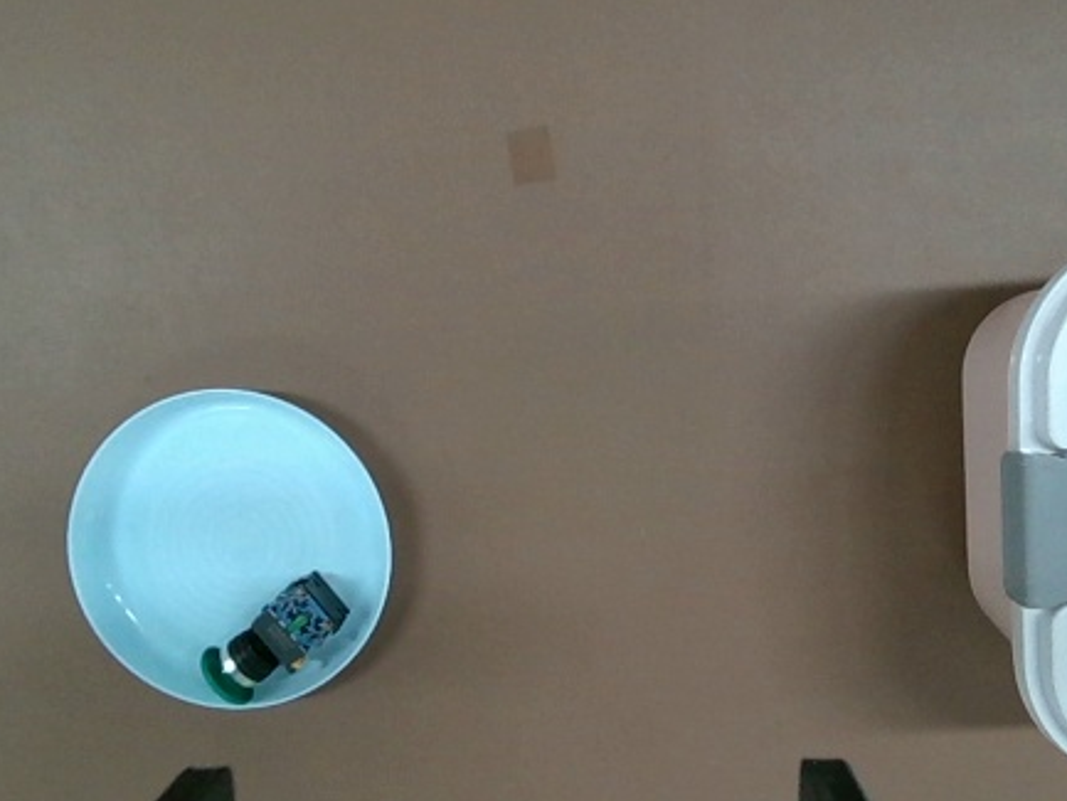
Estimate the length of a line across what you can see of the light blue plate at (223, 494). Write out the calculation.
Actual span ≈ 18.6 cm
Opposite edges: (67, 548), (390, 548)
Span in the image = 390 - 67 = 323 px
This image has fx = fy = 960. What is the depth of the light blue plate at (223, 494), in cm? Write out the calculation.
Distance = focal length × actual span / span in the image = 960 × 18.6 / 323 = 55.3 cm
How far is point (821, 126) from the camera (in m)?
0.521
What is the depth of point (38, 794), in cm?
57.8
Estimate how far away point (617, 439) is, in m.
0.543
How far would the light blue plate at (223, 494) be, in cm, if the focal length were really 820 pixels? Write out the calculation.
Distance = focal length × actual span / span in the image = 820 × 18.6 / 323 = 47.2 cm
